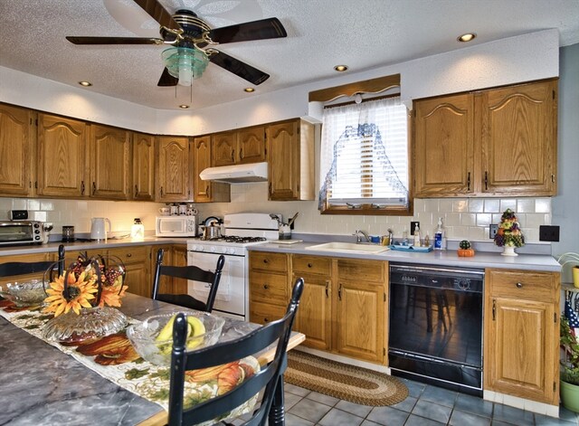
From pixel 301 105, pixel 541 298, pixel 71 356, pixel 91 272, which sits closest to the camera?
pixel 71 356

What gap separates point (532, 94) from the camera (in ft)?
7.98

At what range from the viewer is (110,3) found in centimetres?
203

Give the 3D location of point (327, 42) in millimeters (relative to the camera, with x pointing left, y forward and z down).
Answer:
(-275, 2594, -1247)

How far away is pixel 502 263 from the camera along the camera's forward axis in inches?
85.8

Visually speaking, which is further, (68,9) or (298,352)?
(298,352)

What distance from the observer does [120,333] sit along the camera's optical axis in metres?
1.26

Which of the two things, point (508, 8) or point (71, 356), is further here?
point (508, 8)

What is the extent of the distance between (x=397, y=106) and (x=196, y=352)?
3.03 meters

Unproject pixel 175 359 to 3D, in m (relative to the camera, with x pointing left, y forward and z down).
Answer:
(0.21, 0.65, 0.27)

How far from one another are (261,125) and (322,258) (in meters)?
1.67

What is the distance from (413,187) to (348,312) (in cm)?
113

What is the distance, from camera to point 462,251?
2.57 metres

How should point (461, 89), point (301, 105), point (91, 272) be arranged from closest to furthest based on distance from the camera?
point (91, 272), point (461, 89), point (301, 105)

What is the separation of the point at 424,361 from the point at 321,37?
2389mm

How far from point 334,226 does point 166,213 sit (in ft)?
7.36

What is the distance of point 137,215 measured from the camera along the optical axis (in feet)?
14.5

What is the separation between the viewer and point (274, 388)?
95 centimetres

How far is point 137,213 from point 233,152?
1529mm

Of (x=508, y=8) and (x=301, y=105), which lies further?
(x=301, y=105)

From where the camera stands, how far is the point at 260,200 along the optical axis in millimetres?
4086

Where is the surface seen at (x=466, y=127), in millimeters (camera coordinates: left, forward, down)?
(-1322, 2645, -636)

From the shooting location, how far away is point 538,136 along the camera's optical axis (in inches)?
95.0
